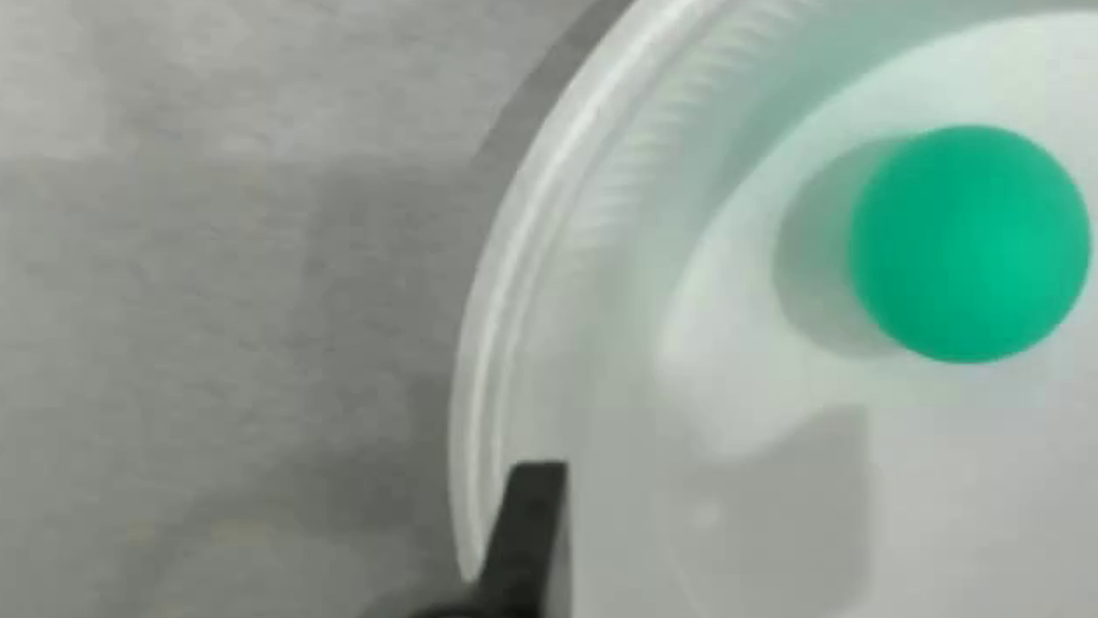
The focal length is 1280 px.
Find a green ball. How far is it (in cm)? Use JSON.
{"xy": [970, 221], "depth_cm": 19.9}
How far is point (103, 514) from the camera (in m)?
0.239
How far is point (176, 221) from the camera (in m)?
0.222
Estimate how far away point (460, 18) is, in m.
0.216
